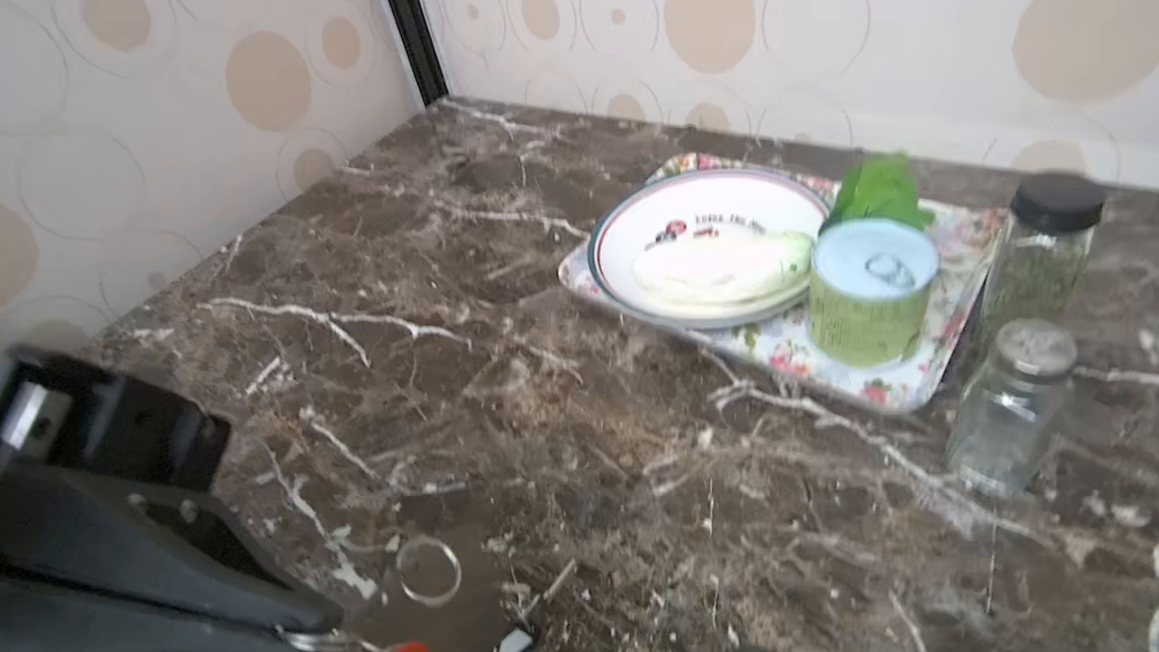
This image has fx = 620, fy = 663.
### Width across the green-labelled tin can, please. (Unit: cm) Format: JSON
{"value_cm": 7.1}

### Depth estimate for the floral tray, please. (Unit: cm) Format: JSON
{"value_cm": 40.1}

